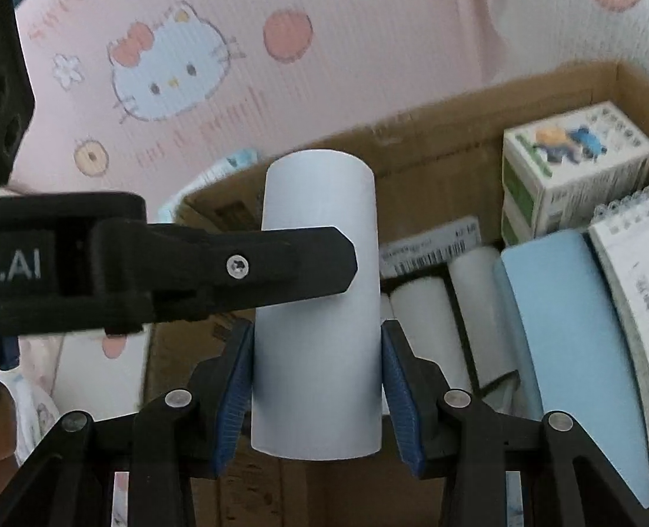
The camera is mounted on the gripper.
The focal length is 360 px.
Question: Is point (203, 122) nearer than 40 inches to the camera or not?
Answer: yes

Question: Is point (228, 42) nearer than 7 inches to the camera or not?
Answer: no

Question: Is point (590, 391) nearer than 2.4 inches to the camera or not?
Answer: no

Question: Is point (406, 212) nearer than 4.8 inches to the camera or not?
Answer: no

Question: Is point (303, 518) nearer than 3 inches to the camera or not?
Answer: no

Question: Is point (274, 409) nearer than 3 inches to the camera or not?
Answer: no

